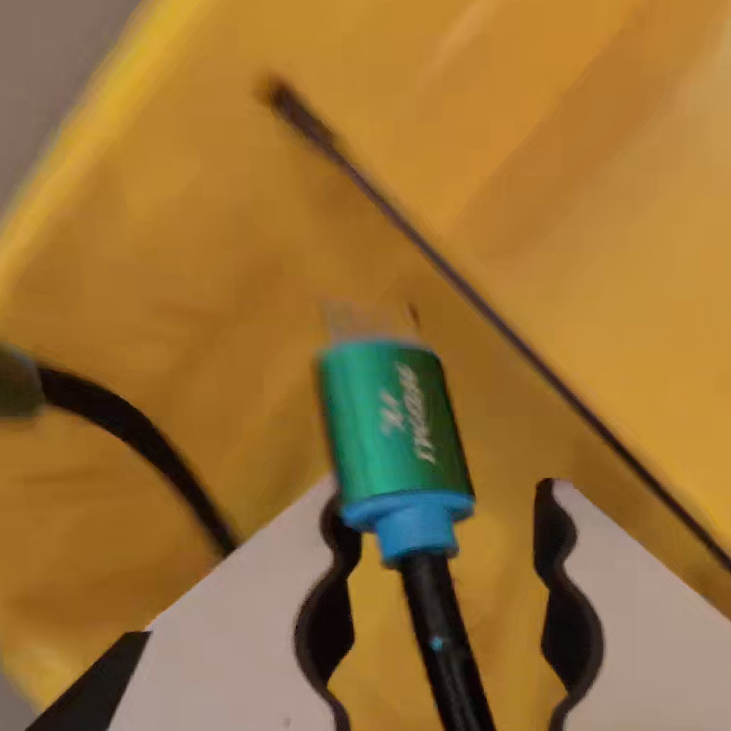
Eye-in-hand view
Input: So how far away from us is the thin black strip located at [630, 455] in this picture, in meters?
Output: I'd estimate 0.130 meters.
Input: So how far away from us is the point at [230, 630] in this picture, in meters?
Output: I'd estimate 0.091 meters.
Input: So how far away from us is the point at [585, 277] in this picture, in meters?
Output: I'd estimate 0.193 meters.
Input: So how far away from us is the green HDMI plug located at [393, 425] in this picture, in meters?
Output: I'd estimate 0.112 meters.
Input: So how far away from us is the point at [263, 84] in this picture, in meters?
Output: I'd estimate 0.133 meters.
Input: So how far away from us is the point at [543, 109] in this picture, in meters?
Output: I'd estimate 0.198 meters.
